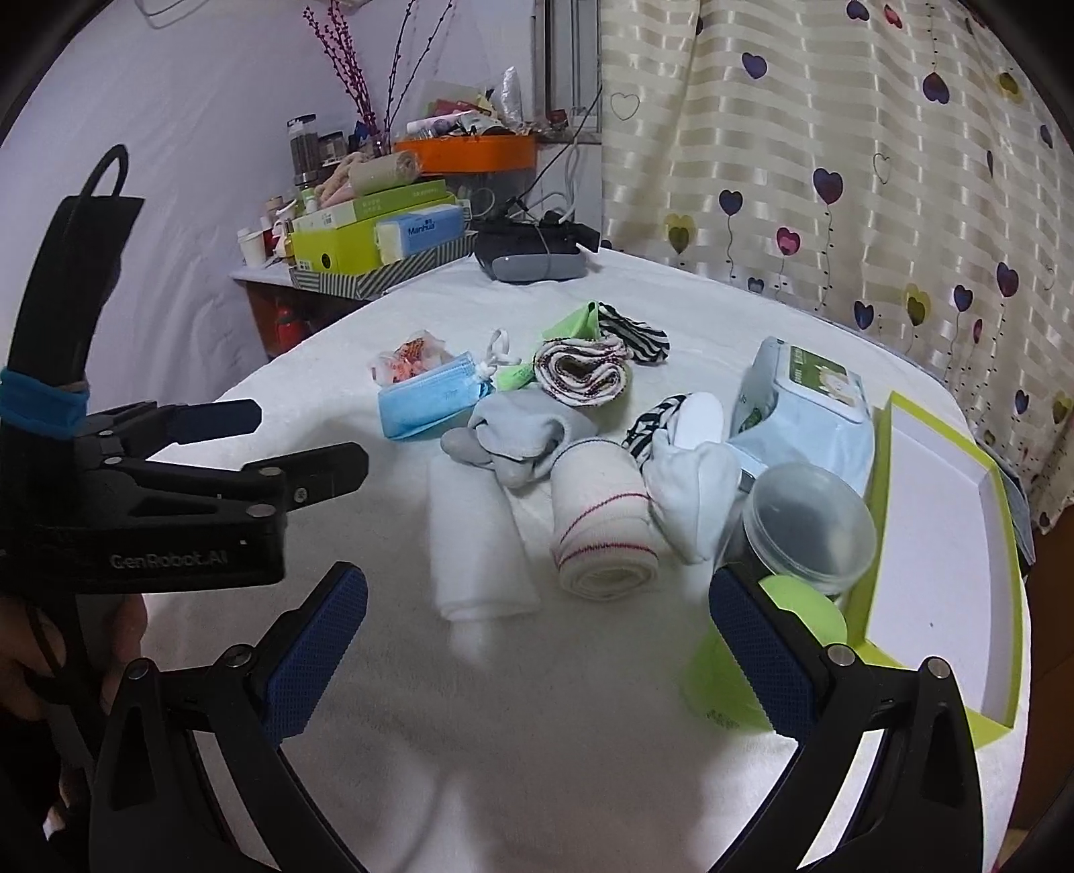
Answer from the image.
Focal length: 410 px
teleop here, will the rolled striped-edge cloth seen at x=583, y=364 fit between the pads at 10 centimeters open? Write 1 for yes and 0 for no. 1
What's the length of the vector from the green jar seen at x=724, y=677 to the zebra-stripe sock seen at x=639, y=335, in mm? 271 millimeters.
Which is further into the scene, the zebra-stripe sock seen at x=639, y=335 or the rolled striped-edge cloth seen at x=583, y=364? The zebra-stripe sock.
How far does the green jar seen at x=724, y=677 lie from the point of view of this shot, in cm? 12.0 centimeters.
